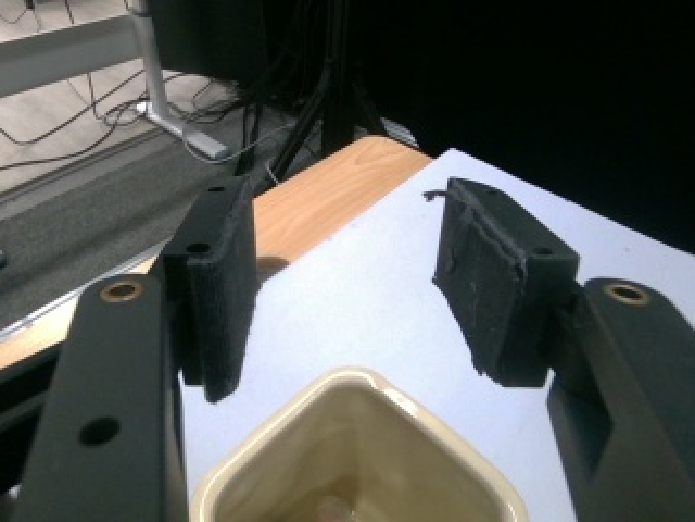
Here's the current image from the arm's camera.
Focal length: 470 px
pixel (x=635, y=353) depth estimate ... 6.7 cm
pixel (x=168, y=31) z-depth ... 161.5 cm
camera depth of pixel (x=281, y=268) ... 38.0 cm
